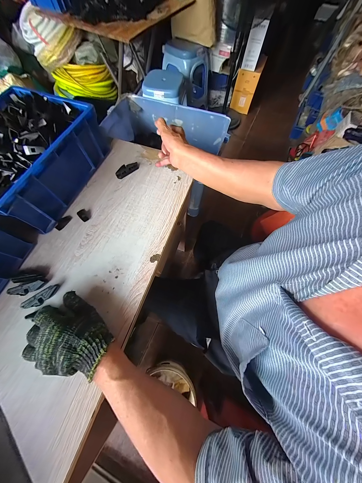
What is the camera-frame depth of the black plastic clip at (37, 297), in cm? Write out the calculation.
Edge pixels: (23, 308), (60, 284)
Real size across the line of sight ≈ 9.4 cm
Apparent size = sqrt((60 - 23)^2 + (308 - 284)^2) = 44 px
Focal length ≈ 160 px
Distance = focal length * real size / apparent size = 160 * 9.4 / 44 = 34.2 cm
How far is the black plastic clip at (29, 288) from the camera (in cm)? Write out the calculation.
Edge pixels: (6, 292), (47, 282)
Real size across the line of sight ≈ 9.3 cm
Apparent size = sqrt((47 - 6)^2 + (292 - 282)^2) = 42 px
Distance = focal length * real size / apparent size = 160 * 9.3 / 42 = 35.4 cm
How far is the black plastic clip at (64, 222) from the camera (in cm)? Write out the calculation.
Edge pixels: (56, 229), (70, 215)
Real size across the line of sight ≈ 5.2 cm
Apparent size = sqrt((70 - 56)^2 + (229 - 215)^2) = 20 px
Distance = focal length * real size / apparent size = 160 * 5.2 / 20 = 41.6 cm
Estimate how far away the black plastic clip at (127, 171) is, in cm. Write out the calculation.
Edge pixels: (116, 176), (138, 163)
Real size across the line of sight ≈ 8.0 cm
Apparent size = sqrt((138 - 116)^2 + (176 - 163)^2) = 26 px
Distance = focal length * real size / apparent size = 160 * 8.0 / 26 = 49.2 cm
